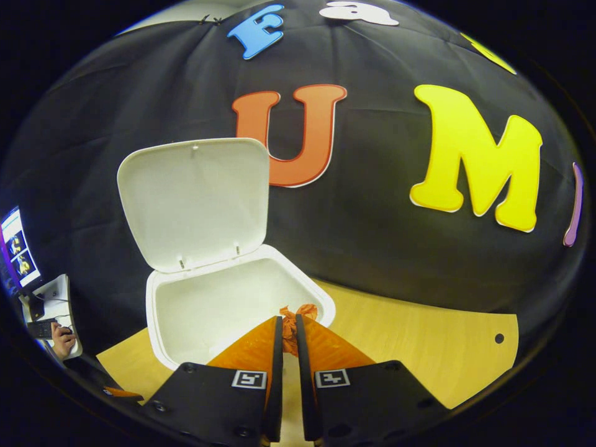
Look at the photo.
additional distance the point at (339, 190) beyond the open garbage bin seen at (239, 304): 10 cm.
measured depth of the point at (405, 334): 40 cm.
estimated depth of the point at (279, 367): 7 cm.
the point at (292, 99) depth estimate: 41 cm.
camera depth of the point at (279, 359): 7 cm.
